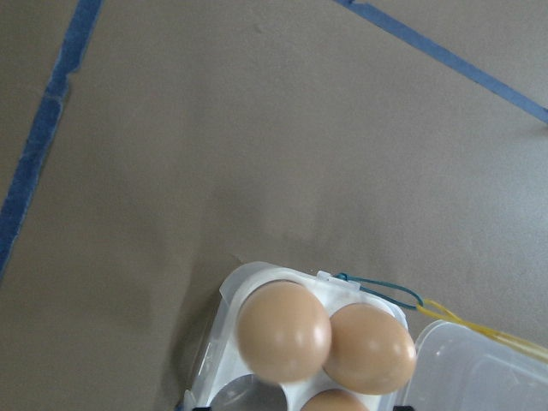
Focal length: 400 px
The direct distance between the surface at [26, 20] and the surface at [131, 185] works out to 8.5 cm.
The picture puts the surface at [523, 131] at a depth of 28.9 cm.
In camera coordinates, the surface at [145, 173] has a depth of 19.5 cm.
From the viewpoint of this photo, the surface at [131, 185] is 19.3 cm away.
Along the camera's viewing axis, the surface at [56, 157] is 18.2 cm out.
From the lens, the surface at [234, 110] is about 21.1 cm away.
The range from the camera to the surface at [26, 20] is 17.6 cm.
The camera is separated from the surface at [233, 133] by 21.1 cm.
